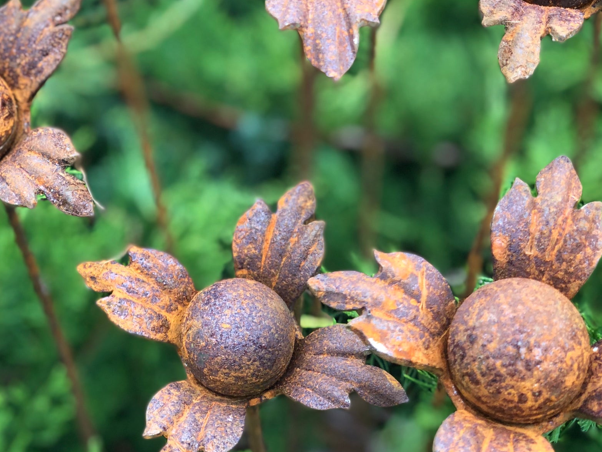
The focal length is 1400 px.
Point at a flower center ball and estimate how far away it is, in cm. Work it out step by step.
Pixel: (518, 351)
Endpoints: (484, 286), (553, 416)
Size in pixels = √((553 − 484)² + (416 − 286)²) = 147 px
Real size ≈ 4.2 cm
Distance from the camera = focal length × real size / size in pixels = 1400 × 4.2 / 147 = 40.0 cm
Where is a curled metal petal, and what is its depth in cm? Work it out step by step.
Pixel: (548, 231)
Endpoints: (546, 283), (553, 160)
Size in pixels = √((553 − 546)² + (283 − 160)²) = 123 px
Real size ≈ 3.8 cm
Distance from the camera = focal length × real size / size in pixels = 1400 × 3.8 / 123 = 43.3 cm
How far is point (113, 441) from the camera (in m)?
0.741
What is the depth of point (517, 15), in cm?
42.6
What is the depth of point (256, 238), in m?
0.456
